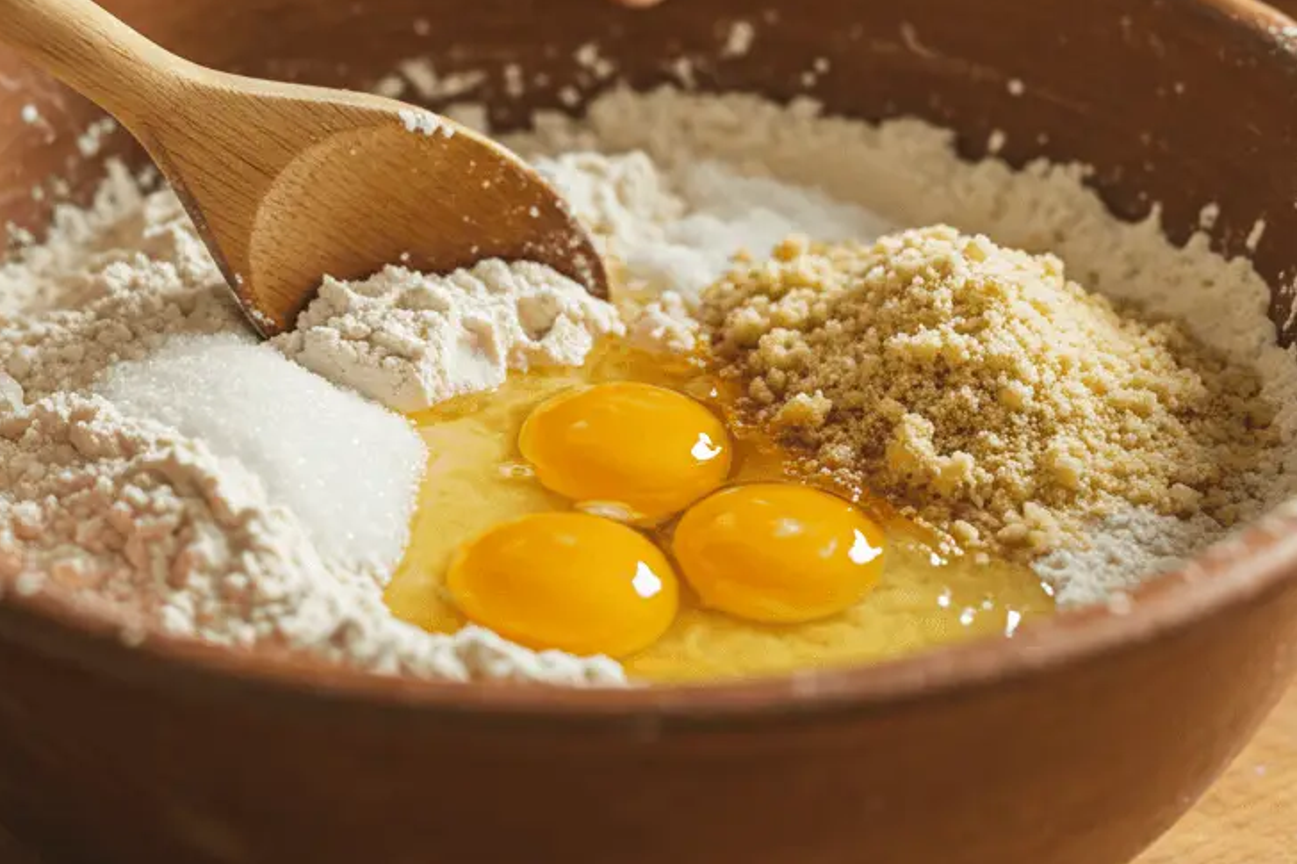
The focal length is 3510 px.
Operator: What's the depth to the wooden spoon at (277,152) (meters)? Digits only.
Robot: 0.741
